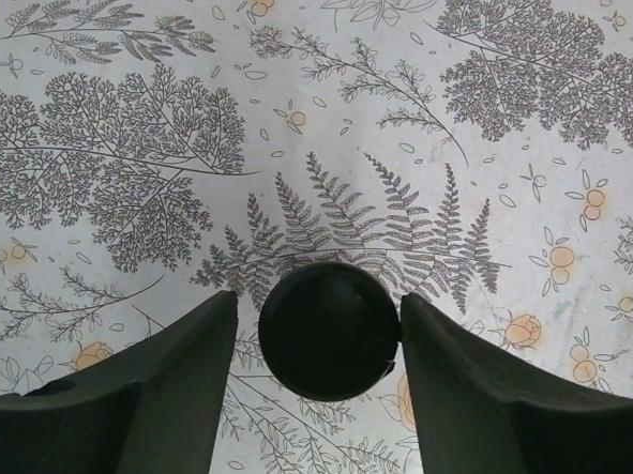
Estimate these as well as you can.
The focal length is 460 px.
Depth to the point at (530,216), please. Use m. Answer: 0.239 meters
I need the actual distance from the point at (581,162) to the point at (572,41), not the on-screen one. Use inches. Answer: 2.6 inches
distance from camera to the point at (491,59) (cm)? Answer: 24.4 centimeters
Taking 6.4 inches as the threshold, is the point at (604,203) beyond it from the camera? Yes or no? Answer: Yes
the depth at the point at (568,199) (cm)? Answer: 24.0 centimeters
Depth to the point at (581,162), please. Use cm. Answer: 24.1 centimeters
